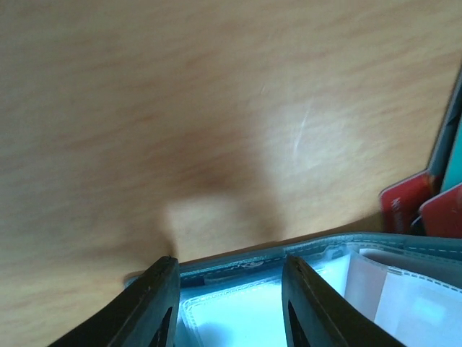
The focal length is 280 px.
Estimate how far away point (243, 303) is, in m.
0.108
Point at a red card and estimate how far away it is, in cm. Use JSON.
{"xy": [401, 199], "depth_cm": 10.0}
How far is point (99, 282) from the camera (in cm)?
9.6
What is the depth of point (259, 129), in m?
0.077
